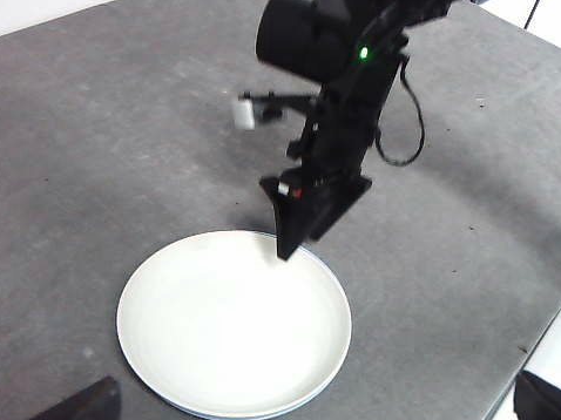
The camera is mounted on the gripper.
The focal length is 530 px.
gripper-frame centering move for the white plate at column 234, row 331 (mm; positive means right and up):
-80, -162
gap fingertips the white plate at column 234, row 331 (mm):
378
